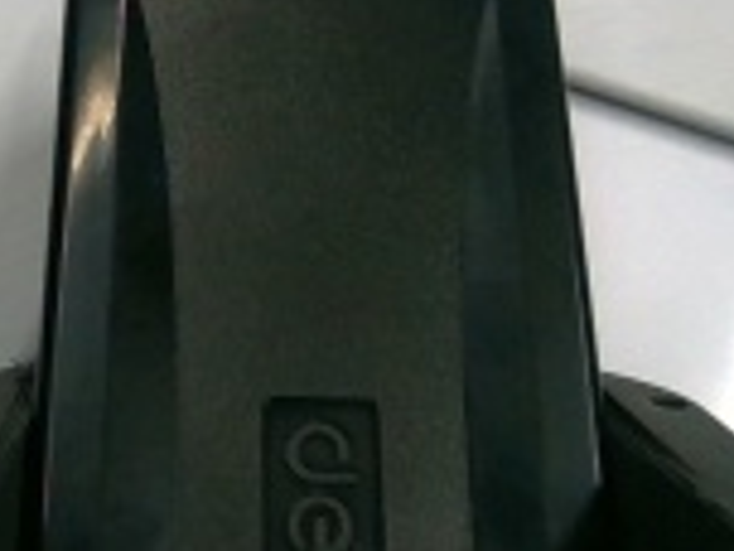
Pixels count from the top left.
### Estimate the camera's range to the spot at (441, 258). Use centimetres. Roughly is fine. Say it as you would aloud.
Nine centimetres

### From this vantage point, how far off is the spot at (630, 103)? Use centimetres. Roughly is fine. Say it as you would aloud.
Fifteen centimetres

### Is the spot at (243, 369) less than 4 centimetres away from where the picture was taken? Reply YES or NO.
NO

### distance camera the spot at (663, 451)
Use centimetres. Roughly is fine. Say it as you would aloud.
Eight centimetres

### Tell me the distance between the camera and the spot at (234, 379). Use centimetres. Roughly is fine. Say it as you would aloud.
Eight centimetres

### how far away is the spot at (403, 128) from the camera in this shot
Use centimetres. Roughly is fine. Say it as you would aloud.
Nine centimetres

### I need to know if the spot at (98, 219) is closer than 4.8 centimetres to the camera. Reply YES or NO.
NO

